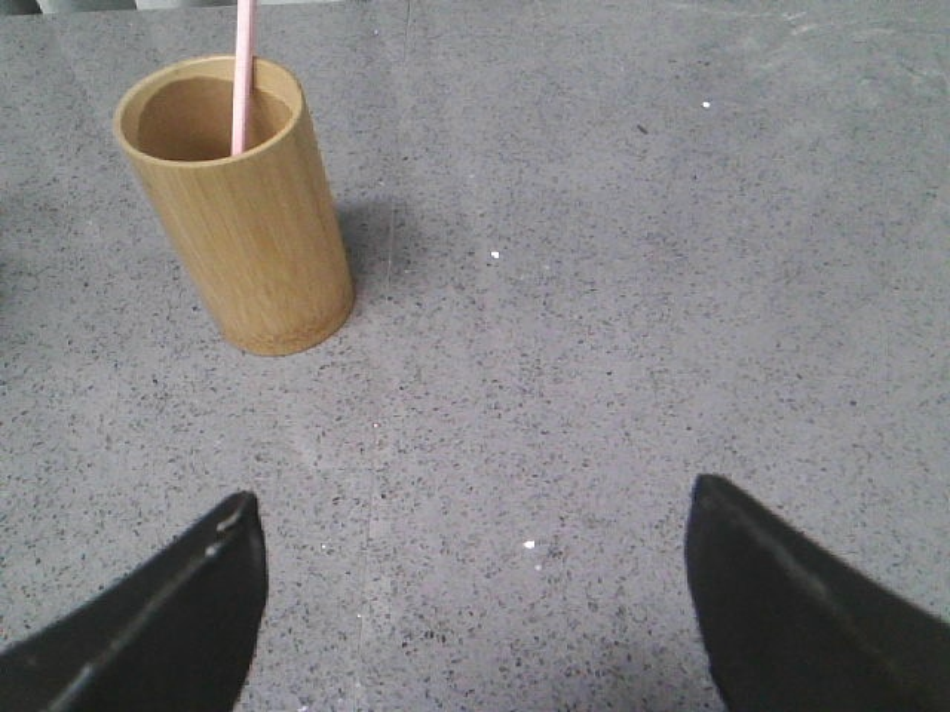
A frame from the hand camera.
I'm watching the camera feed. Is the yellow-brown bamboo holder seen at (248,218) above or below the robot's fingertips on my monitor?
above
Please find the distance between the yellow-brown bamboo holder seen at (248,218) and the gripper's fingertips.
0.236 metres
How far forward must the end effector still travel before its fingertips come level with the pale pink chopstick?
0.250 metres
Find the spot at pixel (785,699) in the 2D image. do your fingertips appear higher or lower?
higher
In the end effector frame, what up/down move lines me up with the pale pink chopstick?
up by 0.062 metres
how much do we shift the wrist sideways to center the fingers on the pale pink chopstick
left by 0.107 metres
